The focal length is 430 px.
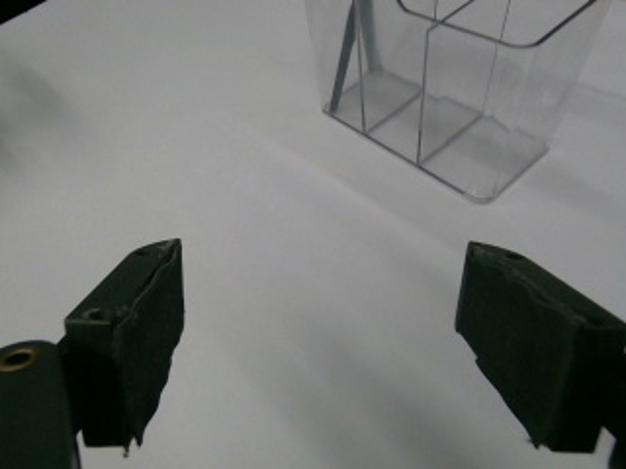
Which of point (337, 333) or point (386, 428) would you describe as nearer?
point (386, 428)

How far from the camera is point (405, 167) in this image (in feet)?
0.794

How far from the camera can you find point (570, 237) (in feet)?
0.662

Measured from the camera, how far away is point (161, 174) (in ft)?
0.883

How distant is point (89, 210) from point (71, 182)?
3.5 centimetres

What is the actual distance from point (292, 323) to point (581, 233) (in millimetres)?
138

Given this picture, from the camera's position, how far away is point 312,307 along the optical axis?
199 mm

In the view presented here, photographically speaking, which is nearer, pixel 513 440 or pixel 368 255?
pixel 513 440

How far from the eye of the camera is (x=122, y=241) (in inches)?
9.46

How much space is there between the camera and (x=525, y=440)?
0.514ft

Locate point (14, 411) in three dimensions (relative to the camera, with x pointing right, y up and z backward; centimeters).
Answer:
(-3.8, -2.3, -5.1)

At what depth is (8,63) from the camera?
15.77 inches

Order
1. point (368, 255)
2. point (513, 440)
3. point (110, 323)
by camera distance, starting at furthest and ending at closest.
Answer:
1. point (368, 255)
2. point (513, 440)
3. point (110, 323)

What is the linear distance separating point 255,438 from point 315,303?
2.50 inches

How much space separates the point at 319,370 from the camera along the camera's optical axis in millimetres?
181

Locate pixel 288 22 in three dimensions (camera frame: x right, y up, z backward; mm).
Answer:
(-21, 179, -357)

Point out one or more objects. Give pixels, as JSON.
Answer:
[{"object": "clear organizer", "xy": [452, 88]}]
